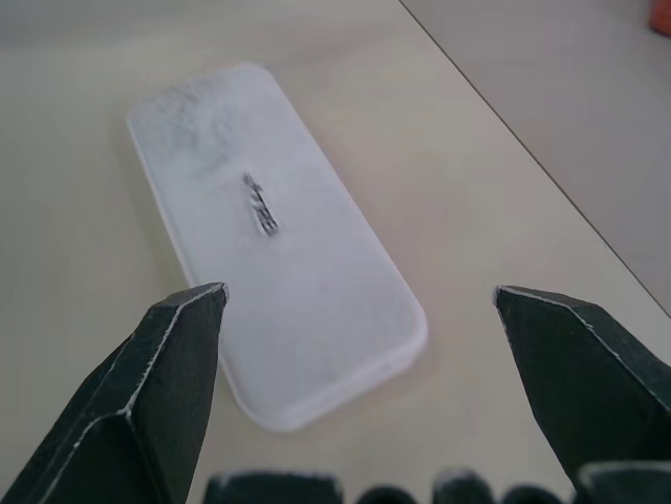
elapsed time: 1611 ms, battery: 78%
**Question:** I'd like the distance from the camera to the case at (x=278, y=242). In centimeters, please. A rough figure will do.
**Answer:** 22 cm

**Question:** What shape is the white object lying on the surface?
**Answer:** It is a flat rectangle with rounded corners.

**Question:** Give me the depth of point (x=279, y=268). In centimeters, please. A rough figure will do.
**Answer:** 21 cm

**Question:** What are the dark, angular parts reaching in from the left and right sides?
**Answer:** The gripper's jaws

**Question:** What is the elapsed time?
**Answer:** 1611 ms

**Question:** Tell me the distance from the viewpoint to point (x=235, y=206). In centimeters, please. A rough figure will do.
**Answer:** 23 cm

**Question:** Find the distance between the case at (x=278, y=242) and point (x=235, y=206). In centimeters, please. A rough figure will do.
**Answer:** 3 cm

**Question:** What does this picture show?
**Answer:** A robot gripper's dark jaws are open above a pale surface where a flat white object with a small dark mark lies.

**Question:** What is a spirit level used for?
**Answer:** It is used to check whether a surface is level or upright.

